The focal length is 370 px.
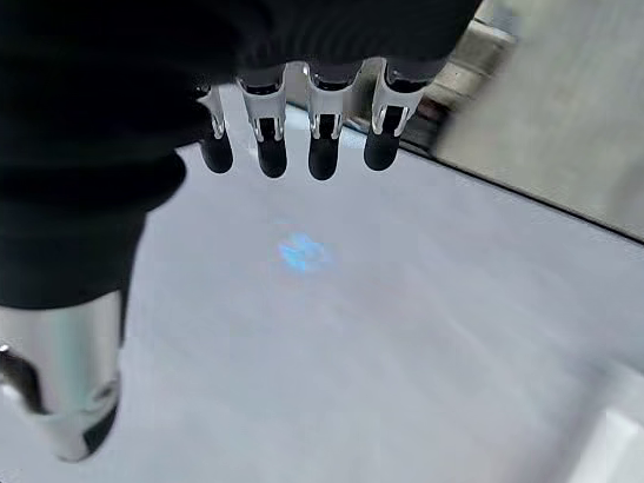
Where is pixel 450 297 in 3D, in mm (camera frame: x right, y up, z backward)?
(139, -62, -419)

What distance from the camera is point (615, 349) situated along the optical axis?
0.392 metres

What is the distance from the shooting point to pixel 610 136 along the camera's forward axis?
3.701 ft

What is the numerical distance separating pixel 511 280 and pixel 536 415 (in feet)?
0.470

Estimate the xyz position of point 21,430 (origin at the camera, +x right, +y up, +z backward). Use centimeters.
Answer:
(-44.5, -28.0, -49.8)

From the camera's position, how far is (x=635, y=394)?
1.269 ft

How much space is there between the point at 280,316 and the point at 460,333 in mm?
204

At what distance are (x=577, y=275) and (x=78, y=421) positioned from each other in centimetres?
44.5

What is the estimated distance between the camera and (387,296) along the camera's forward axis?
430 millimetres

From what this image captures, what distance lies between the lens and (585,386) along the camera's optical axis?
0.396 meters

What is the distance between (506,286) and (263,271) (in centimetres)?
26.9

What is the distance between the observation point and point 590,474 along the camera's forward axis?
392mm

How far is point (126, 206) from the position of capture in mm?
58

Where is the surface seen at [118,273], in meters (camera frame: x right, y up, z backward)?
(-0.040, -0.006, -0.068)

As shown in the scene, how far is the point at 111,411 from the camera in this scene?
3.84 inches

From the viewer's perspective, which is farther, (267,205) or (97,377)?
(267,205)

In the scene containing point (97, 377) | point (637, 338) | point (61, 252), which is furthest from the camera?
point (637, 338)

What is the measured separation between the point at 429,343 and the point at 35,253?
0.419m

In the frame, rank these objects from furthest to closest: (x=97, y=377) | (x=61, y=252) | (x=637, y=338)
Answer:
(x=637, y=338), (x=97, y=377), (x=61, y=252)

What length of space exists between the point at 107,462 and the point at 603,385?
62.0 centimetres

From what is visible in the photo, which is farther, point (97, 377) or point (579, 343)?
point (579, 343)

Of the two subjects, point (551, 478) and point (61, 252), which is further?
point (551, 478)

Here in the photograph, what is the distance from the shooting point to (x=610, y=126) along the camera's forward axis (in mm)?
1130
